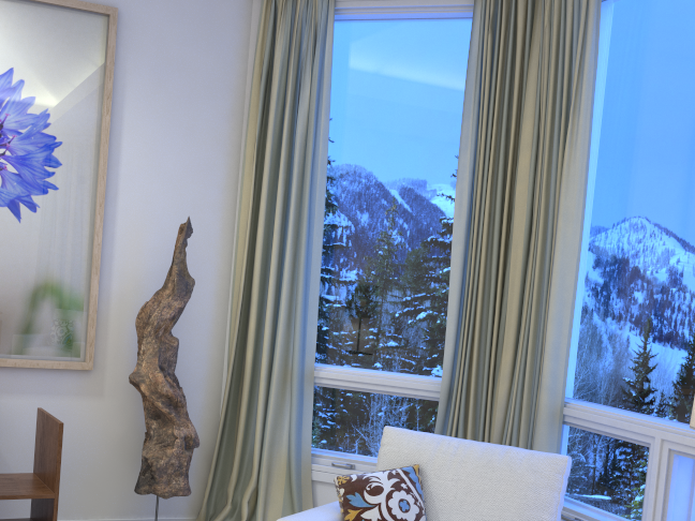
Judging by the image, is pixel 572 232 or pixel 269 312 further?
pixel 269 312

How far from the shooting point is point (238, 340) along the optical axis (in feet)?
13.4

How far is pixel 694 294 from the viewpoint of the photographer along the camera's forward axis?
3.04 meters

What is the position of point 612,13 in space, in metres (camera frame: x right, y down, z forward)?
(0.94, -0.87, 3.53)

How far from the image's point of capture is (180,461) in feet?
12.1

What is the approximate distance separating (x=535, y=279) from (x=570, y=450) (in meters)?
0.64

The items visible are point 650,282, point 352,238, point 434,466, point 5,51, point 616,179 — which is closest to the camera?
point 434,466

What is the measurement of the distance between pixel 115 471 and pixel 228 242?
1.09 metres

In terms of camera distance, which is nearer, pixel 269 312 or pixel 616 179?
pixel 616 179

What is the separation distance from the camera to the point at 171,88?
398 centimetres

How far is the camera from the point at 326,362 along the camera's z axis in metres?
4.04

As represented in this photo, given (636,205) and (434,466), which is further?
(636,205)

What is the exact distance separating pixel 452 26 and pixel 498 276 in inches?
40.8

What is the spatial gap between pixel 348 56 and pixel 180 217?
0.97 metres

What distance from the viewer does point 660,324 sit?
10.4 feet

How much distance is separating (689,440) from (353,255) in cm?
162

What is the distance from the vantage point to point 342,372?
395cm

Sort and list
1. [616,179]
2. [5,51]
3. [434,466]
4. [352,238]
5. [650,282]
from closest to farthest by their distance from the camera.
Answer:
[434,466], [650,282], [616,179], [5,51], [352,238]

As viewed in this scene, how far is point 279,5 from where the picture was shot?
404 cm

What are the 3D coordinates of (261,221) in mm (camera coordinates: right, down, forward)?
(-361, -162, 3980)

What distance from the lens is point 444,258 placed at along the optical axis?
154 inches

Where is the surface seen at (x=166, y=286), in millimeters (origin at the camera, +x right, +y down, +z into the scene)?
(-729, 105, 3802)

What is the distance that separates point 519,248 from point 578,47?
74 cm
